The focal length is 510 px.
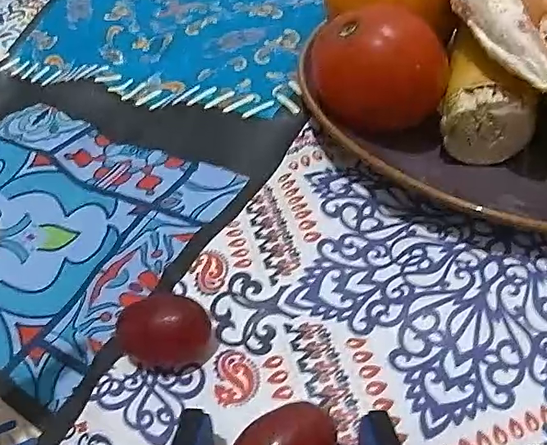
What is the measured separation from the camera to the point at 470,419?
11.7 centimetres

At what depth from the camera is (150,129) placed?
230mm

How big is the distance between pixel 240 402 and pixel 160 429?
0.91 inches

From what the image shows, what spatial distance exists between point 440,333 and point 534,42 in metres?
0.100

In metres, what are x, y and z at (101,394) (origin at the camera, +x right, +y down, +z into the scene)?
(-0.050, 0.048, 0.135)

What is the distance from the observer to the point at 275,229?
173 millimetres

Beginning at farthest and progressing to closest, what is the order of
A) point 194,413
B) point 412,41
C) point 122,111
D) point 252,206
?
point 122,111 → point 252,206 → point 412,41 → point 194,413

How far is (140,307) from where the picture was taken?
0.143m

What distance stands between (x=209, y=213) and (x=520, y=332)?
114 mm

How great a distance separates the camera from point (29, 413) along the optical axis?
0.436 feet

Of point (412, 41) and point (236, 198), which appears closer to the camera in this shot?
point (412, 41)

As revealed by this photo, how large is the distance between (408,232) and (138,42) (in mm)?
206

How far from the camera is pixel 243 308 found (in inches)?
6.02

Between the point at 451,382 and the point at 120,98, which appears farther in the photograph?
the point at 120,98

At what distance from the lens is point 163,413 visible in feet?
0.426

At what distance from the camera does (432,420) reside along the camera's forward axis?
119mm

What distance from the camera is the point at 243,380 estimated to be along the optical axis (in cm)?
13.6

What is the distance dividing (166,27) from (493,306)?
24.6 centimetres

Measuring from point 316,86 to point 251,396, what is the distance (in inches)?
4.44

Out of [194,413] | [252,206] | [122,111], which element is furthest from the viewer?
[122,111]

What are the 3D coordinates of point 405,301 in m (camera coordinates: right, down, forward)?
(0.039, 0.023, 0.146)

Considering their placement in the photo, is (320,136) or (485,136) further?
(320,136)

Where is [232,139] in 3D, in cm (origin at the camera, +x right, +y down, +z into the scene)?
(-1.7, -3.5, 21.1)
